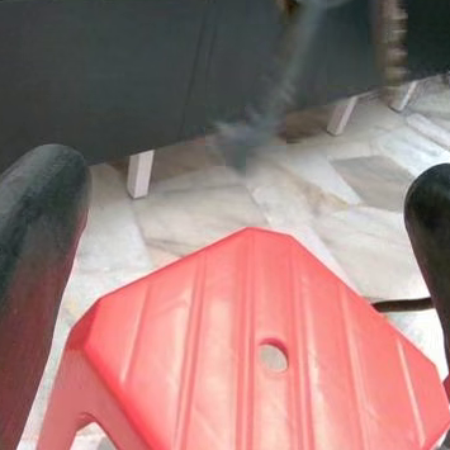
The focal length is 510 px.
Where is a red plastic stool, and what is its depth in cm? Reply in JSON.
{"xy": [167, 365], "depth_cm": 43.4}
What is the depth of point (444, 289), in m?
0.09
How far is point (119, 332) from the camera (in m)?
0.45
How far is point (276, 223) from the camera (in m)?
1.30
